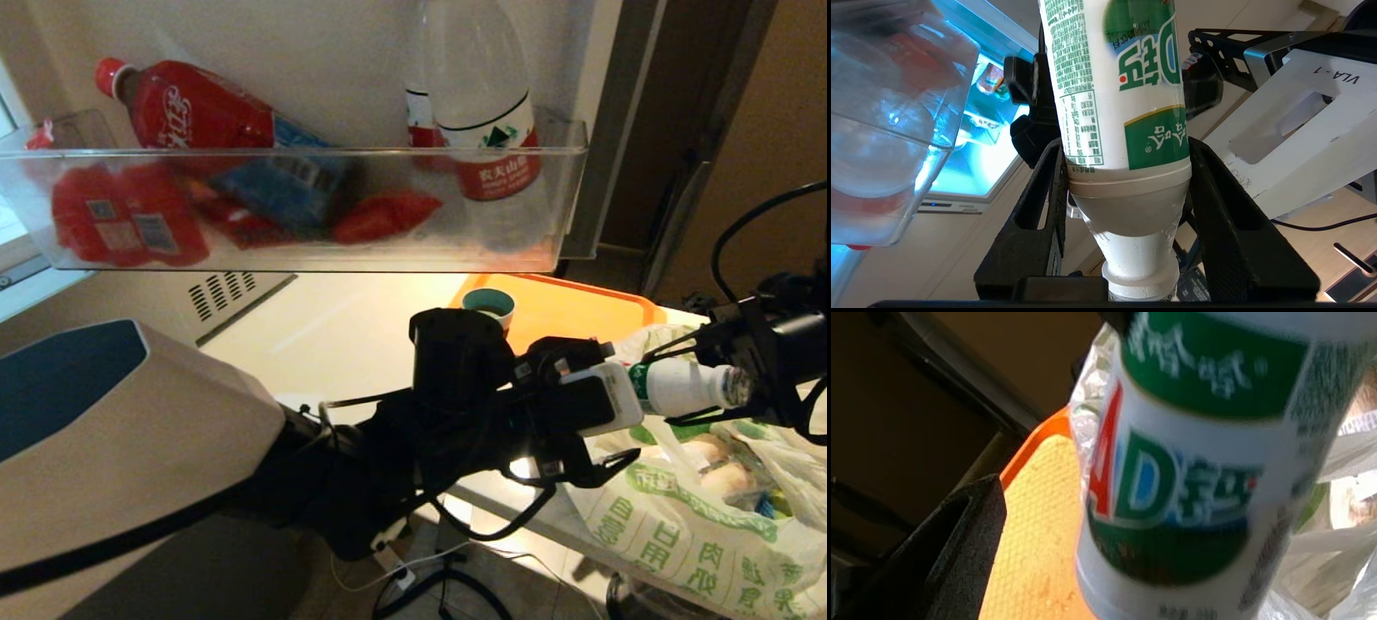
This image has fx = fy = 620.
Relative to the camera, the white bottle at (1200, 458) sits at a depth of 0.108 meters.
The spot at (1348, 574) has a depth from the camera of 0.310 meters.
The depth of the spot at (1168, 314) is 0.100 meters.
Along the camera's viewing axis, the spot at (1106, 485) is 0.126 meters out.
